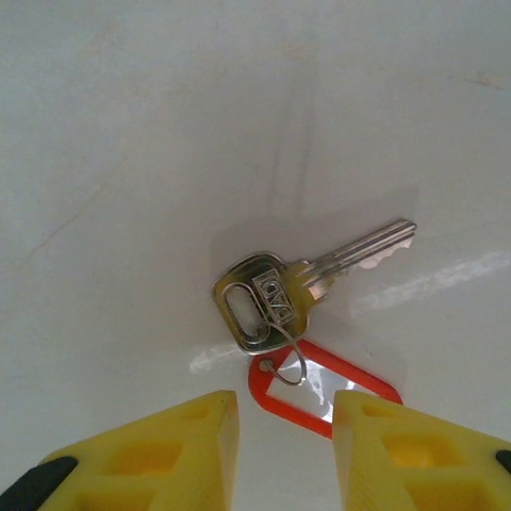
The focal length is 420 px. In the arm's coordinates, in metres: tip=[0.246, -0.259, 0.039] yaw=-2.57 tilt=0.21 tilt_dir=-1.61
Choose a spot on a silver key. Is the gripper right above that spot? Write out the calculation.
Silver key: pixel (306, 280)
Going straight down, the gripper lands at: (277, 365)
Gap right in the image: about 0.008 m
Gap up in the image: about 0.024 m
Image right, in the arm's axes = (cos(yaw), sin(yaw)) = (cos(-2.57), sin(-2.57)) = (-0.841, -0.541)
Image up, in the arm's axes = (-sin(yaw), cos(yaw)) = (0.541, -0.841)
Move = gap right * image right + gap up * image up = 0.008 * (-0.841, -0.541) + 0.024 * (0.541, -0.841) = (0.006, -0.025) m
New position = tip + move = (0.246, -0.259) + (0.006, -0.025) = (0.252, -0.284) m
Distance to move = sqrt(0.006^2 + (-0.025)^2) = 0.026 m
Lined up (within 0.02 m)? 0.026 >= 0.02, so no
